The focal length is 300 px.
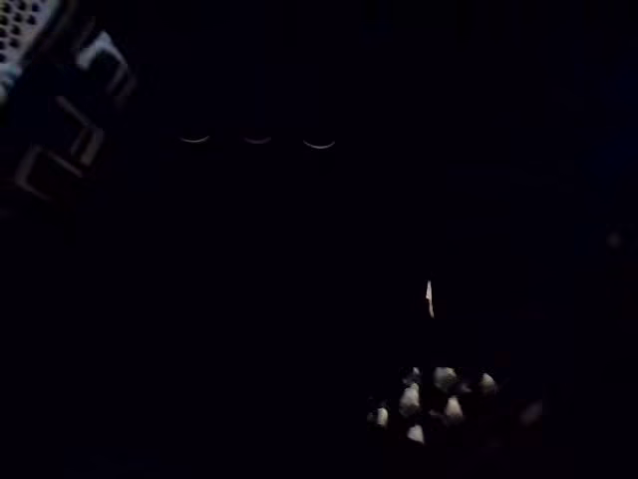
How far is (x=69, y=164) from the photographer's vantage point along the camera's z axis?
78 millimetres

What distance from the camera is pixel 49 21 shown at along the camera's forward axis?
0.073 meters

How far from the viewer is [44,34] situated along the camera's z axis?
0.246ft
